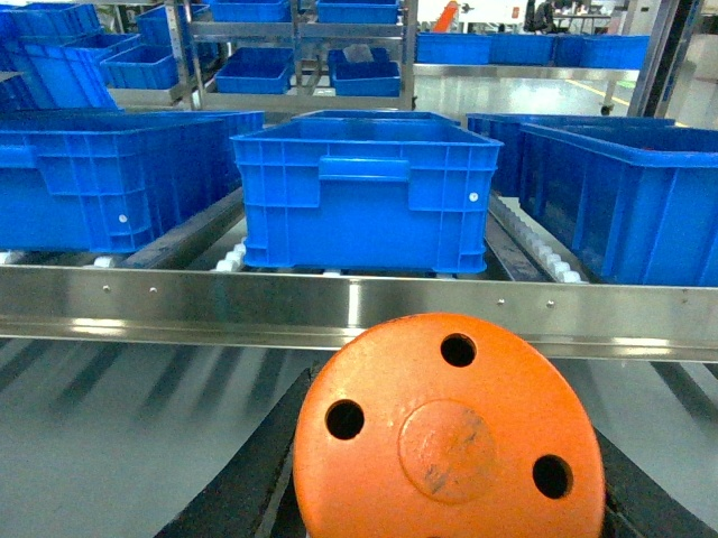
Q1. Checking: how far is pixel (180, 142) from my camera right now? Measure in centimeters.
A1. 72.3 centimeters

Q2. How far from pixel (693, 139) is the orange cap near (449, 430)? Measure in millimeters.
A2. 1050 millimeters

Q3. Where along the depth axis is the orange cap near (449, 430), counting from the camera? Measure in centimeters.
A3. 6.5 centimeters

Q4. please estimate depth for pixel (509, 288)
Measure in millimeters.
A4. 521 millimeters

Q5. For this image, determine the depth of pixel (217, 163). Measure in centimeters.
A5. 89.6 centimeters

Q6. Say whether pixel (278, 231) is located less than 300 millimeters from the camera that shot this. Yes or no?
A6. no

